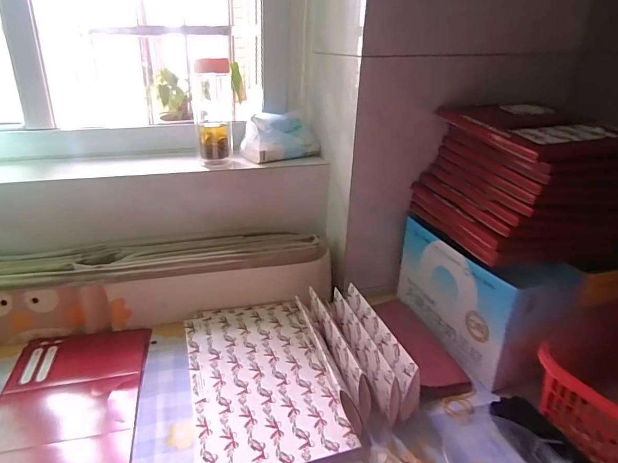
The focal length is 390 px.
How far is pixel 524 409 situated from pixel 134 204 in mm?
769

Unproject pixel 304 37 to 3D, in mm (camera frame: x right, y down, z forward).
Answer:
(-11, -377, 729)

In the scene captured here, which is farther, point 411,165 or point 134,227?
point 134,227

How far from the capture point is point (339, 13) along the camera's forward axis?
598mm

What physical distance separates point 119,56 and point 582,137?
92.7 centimetres

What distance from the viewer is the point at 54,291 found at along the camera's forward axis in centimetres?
56.1

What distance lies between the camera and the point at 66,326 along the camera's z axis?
0.592 m

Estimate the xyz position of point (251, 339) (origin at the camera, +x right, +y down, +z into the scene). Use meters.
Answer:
(-0.090, 0.159, 0.598)

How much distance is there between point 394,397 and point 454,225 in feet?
0.805

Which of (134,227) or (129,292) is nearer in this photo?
(129,292)

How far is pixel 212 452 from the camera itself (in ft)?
1.451

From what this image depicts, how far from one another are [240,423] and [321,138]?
1.610 feet

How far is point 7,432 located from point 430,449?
495 mm

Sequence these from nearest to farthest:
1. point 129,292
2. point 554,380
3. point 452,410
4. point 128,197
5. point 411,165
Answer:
point 554,380 → point 452,410 → point 129,292 → point 411,165 → point 128,197

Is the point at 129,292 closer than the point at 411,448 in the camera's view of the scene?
No

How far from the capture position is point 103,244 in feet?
2.079

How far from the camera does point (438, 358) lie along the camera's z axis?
614 millimetres

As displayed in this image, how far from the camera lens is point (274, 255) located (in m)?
0.659

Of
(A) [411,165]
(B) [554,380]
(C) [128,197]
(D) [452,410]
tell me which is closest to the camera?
(B) [554,380]

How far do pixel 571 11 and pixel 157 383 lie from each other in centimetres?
83.2

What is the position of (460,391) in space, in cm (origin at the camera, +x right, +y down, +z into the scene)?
(19.5, 20.8, 56.6)

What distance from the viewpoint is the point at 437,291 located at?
0.633 metres

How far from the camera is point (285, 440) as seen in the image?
0.464m
